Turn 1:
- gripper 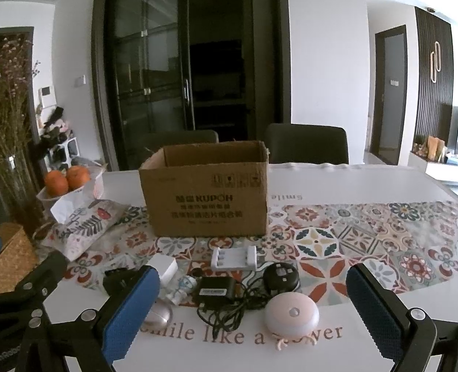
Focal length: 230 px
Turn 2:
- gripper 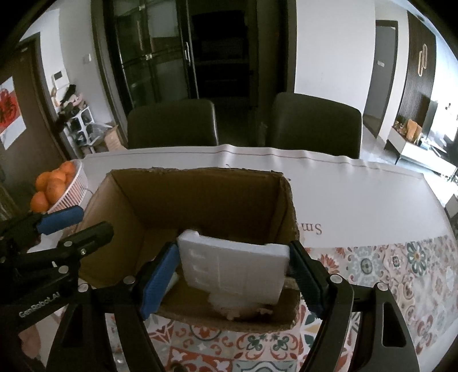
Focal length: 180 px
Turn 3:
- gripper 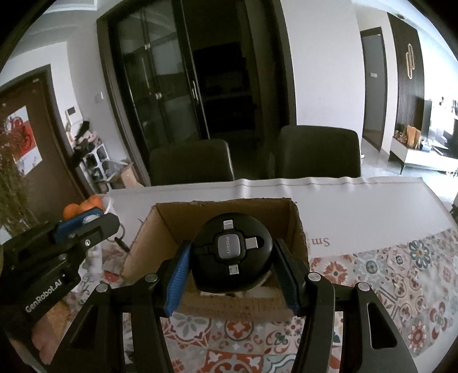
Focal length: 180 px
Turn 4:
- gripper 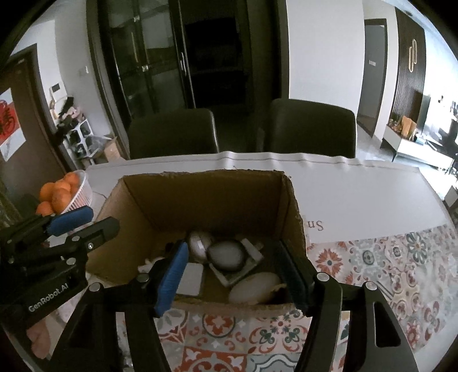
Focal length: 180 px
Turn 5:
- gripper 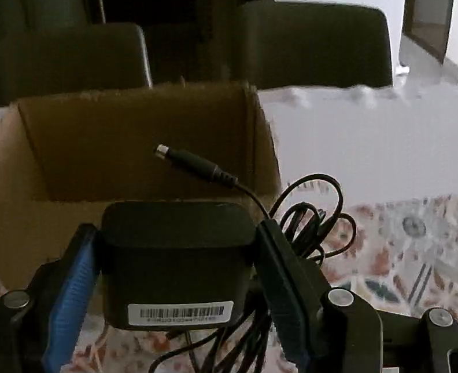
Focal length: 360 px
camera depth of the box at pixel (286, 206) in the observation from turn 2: 16.2cm
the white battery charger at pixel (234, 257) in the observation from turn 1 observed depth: 36.4cm
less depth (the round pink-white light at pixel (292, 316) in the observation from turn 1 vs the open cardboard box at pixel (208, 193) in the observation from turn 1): The round pink-white light
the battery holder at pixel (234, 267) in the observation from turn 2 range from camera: 10.5cm
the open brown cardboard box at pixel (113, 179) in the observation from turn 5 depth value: 36.4cm
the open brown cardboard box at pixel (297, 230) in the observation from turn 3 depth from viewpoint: 21.5cm
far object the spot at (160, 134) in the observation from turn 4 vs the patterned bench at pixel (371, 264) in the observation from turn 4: The spot at (160, 134) in the observation from turn 4
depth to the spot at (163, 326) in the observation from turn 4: 20.4cm
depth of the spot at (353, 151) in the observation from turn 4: 56.4cm
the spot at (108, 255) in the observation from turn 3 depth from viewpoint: 32.1cm
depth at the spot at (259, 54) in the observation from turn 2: 99.6cm
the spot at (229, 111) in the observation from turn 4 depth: 138.4cm
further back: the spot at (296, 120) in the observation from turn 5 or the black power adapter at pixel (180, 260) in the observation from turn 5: The spot at (296, 120) in the observation from turn 5
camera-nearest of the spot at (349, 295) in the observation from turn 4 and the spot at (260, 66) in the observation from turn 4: The spot at (349, 295) in the observation from turn 4
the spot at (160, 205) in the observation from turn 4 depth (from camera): 25.7cm
